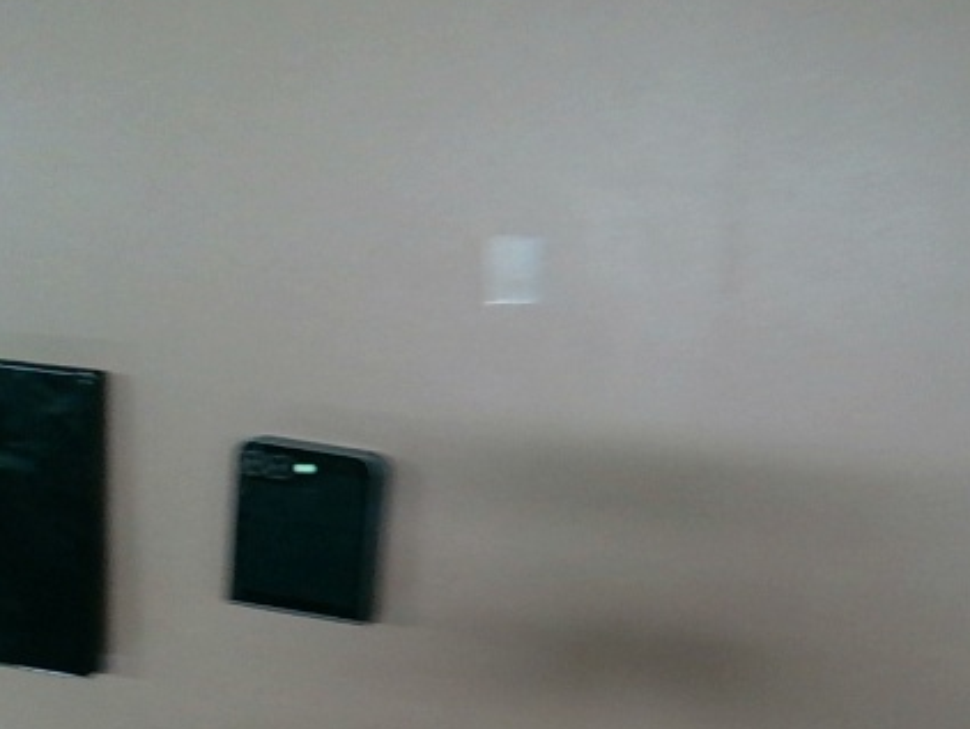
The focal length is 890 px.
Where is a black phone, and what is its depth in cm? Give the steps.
Location: (31, 415)
Edge pixels: (31, 665), (34, 364)
Apparent size = √((34 - 31)² + (665 - 364)²) = 301 px
Physical size ≈ 15.6 cm
Distance = focal length · physical size / apparent size = 890 · 15.6 / 301 = 46.1 cm
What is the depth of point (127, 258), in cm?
42.1
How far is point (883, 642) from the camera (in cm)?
41.8
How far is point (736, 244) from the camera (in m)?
0.39
